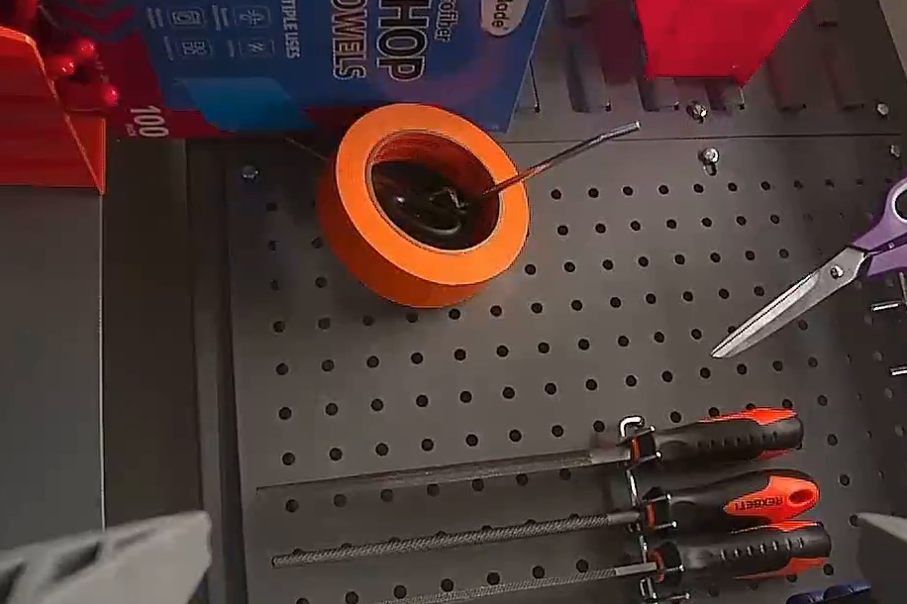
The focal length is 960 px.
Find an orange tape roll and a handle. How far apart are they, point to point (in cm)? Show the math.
Orange tape roll: at (389, 262), depth ≈ 50.9 cm
Handle: at (751, 434), depth ≈ 54.7 cm
Gap in the image plane ≈ 22.3 cm
Depth gap = 54.7 − 50.9 = 3.8 cm
Distance = √(gap in the image plane² + depth gap²) = √(22.3² + 3.8²) = 22.6 cm
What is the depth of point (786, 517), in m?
0.54
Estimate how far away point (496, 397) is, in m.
0.56
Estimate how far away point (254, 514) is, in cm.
49.8
